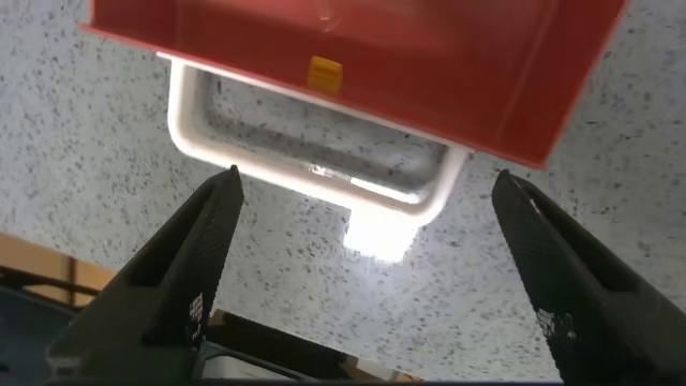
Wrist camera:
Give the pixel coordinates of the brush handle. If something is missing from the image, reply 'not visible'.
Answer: not visible
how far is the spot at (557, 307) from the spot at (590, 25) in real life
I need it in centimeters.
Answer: 11.0
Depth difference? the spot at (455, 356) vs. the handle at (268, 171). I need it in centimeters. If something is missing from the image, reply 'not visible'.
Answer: 5.2
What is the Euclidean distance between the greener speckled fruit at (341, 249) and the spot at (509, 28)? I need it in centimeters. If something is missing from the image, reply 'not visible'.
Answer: not visible
